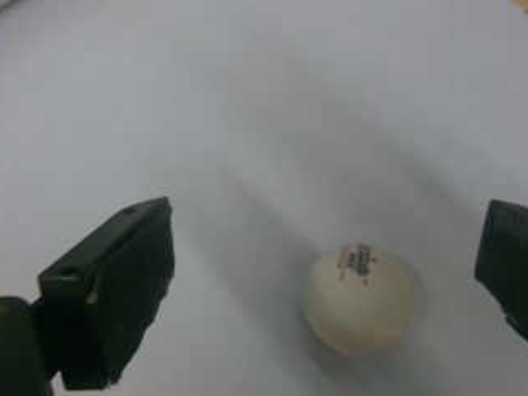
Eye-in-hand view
The real width of the white ball is roughly 0.04 meters.
From where the picture was taken, the white ball is about 0.12 meters away.
